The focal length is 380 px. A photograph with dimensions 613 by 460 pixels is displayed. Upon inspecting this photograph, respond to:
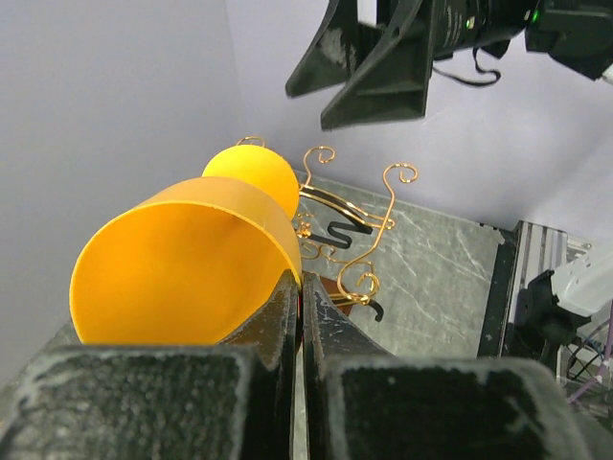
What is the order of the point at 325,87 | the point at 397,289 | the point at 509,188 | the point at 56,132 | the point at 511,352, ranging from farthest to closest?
the point at 509,188, the point at 397,289, the point at 511,352, the point at 56,132, the point at 325,87

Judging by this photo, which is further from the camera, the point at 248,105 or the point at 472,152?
the point at 248,105

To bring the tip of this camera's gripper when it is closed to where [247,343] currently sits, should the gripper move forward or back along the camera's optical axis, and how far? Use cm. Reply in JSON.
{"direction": "back", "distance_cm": 7.0}

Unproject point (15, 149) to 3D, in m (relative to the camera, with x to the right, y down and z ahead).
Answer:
(-0.412, -0.119, 0.528)

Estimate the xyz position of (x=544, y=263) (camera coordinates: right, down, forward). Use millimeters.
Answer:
(487, 62, 758)

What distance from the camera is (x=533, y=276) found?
0.738 m

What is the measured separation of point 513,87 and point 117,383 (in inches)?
30.54

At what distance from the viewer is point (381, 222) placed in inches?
33.23

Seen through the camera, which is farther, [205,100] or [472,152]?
[205,100]

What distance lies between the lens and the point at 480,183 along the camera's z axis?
813 millimetres

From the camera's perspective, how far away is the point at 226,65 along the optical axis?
864 millimetres

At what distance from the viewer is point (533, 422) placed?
3.0cm

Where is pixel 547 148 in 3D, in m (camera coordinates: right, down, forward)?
(0.455, -0.159, 0.699)

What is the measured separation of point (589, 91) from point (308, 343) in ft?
2.433

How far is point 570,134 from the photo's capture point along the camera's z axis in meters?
0.663

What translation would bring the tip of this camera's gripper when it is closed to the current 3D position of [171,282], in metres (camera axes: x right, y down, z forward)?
(-0.065, 0.005, 0.030)

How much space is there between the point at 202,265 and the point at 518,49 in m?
0.658

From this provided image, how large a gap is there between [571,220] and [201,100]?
839mm

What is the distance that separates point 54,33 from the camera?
0.523m

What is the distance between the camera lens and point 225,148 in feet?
3.216

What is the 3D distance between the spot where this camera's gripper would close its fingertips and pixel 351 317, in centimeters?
56.6

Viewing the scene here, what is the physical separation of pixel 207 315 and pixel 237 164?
0.117 meters

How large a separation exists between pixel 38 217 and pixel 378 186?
2.336 feet

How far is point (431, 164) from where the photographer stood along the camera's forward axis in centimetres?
83.5

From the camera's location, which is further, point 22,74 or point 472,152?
point 472,152

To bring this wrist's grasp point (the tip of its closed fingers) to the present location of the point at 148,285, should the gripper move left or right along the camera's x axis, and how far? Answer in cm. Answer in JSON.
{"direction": "left", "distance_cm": 7.2}

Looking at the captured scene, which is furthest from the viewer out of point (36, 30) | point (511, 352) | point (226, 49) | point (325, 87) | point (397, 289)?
point (226, 49)
